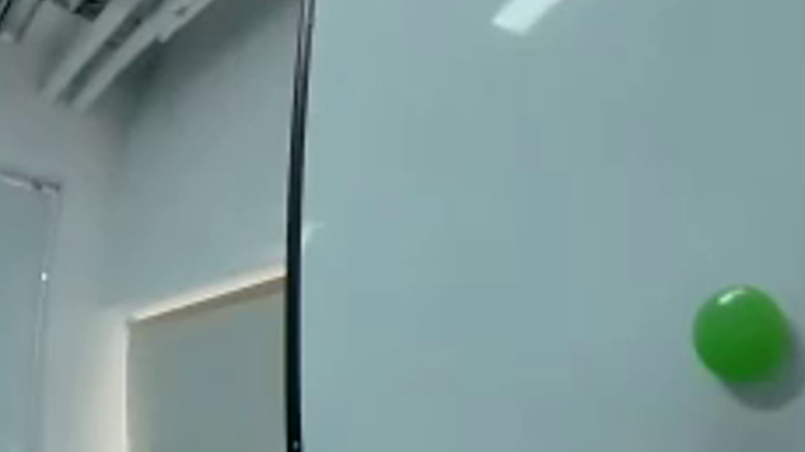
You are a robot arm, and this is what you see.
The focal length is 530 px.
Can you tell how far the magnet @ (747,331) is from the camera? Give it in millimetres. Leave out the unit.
151
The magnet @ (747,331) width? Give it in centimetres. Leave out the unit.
2.9
